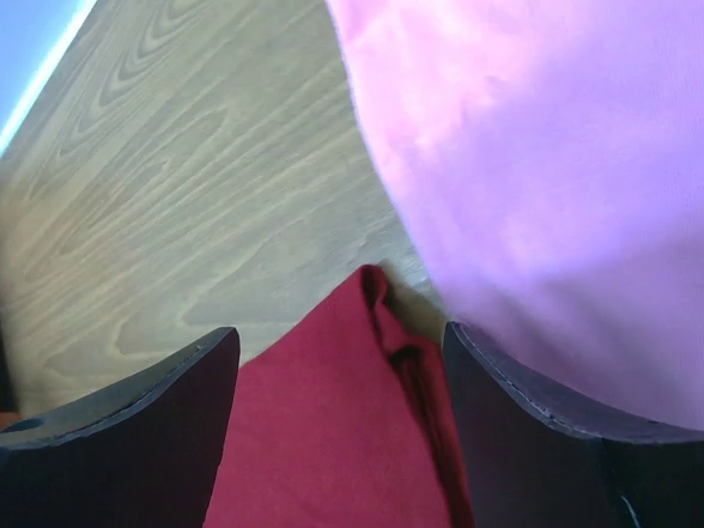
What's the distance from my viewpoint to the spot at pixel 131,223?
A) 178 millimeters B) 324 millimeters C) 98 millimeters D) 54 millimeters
B)
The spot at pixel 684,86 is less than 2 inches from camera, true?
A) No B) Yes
A)
